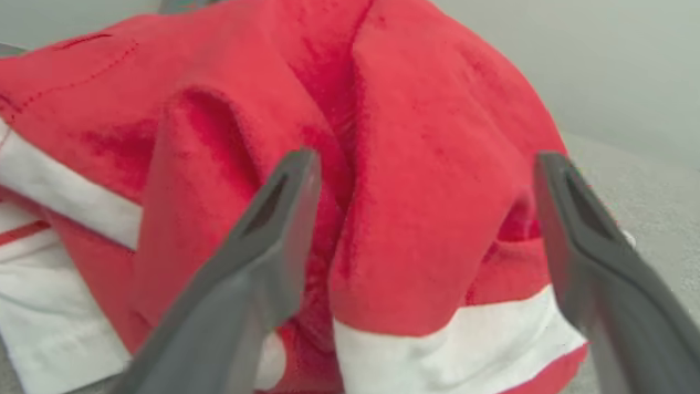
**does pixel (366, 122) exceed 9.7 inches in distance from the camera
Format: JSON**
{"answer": false}

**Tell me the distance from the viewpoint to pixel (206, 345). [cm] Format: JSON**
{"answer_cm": 7.4}

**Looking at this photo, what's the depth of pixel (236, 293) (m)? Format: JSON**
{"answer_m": 0.081}

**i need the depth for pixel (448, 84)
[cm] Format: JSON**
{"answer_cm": 16.4}

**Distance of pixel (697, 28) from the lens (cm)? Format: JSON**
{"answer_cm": 68.4}

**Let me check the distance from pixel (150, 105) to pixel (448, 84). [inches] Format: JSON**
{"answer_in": 3.4}

